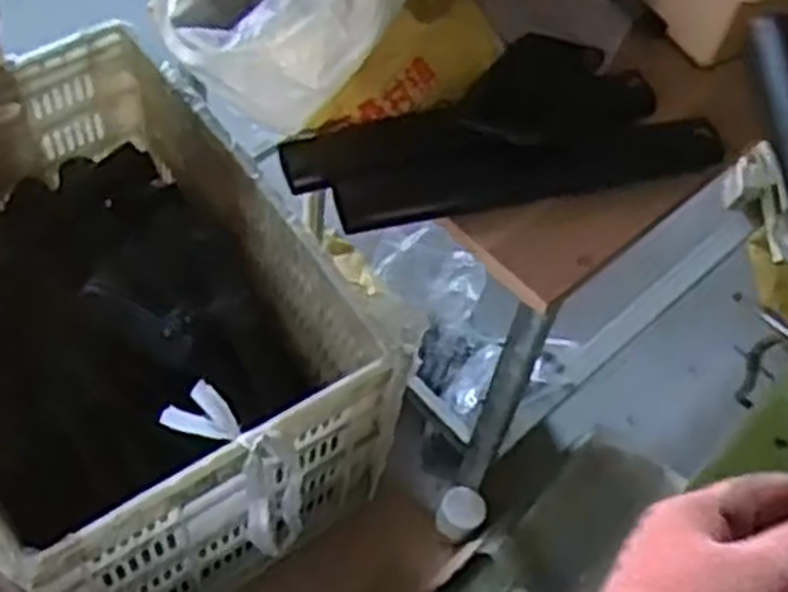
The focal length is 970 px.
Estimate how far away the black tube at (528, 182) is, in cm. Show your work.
Edges: (335, 205), (719, 138)
True size ≈ 32.1 cm
Size in the image = sqrt((719 - 335)^2 + (205 - 138)^2) = 390 px
Distance = focal length * true size / size in the image = 970 * 32.1 / 390 = 79.8 cm
